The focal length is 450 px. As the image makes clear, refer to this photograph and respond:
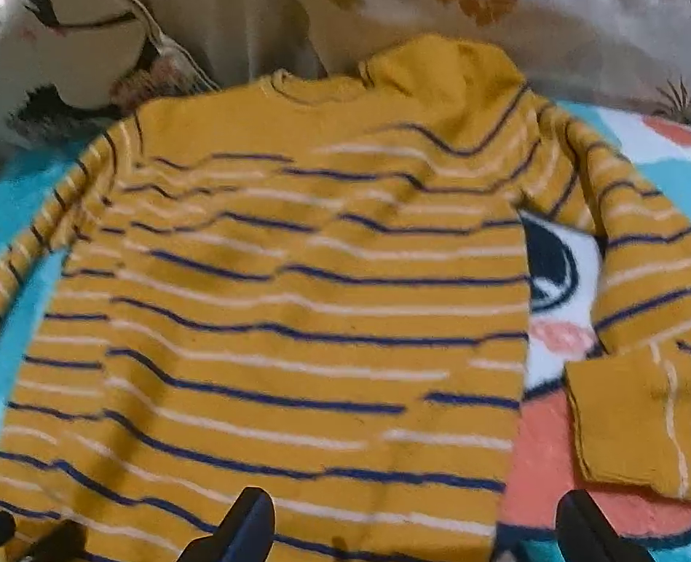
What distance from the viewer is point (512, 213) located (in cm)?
27.8

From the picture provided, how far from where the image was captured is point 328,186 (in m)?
0.316

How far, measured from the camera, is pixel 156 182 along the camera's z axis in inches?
14.64

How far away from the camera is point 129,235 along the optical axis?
1.097ft

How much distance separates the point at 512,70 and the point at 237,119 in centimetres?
25.6

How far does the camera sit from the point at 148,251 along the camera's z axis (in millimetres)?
320

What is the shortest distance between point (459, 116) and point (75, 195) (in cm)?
38.1

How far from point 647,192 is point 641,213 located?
0.055 meters

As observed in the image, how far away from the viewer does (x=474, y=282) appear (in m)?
0.263

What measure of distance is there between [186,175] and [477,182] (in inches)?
9.75

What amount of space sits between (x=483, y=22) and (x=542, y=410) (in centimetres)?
31.8

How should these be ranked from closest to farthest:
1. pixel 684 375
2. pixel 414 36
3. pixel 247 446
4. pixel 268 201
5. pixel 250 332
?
pixel 684 375 → pixel 247 446 → pixel 250 332 → pixel 268 201 → pixel 414 36

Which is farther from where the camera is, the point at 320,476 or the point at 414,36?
the point at 414,36

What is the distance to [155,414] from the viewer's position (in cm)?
24.8

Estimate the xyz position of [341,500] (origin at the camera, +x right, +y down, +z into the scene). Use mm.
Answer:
(-4, 101, 193)

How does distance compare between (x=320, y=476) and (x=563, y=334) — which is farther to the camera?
(x=563, y=334)

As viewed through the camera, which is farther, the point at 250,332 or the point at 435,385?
the point at 250,332

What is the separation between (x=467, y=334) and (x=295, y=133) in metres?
0.244

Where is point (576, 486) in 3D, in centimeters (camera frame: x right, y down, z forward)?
(11.6, 10.1, 18.8)

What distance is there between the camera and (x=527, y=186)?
29.1 centimetres

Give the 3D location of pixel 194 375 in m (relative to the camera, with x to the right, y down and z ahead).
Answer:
(-0.094, 0.054, 0.262)

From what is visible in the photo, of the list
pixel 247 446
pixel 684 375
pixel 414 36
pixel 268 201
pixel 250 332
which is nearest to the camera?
pixel 684 375

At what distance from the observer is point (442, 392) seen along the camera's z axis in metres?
0.219
